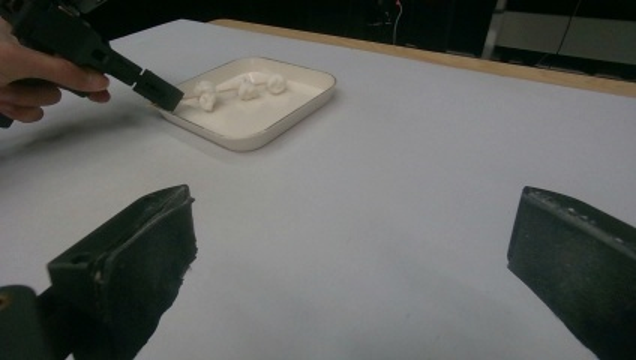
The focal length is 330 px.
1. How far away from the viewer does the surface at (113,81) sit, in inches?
16.5 in
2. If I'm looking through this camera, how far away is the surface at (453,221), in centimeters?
21.0 cm
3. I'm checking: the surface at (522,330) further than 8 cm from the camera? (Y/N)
Y
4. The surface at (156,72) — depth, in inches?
17.2 in
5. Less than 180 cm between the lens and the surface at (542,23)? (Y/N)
Y
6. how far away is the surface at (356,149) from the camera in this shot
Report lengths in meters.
0.276 m
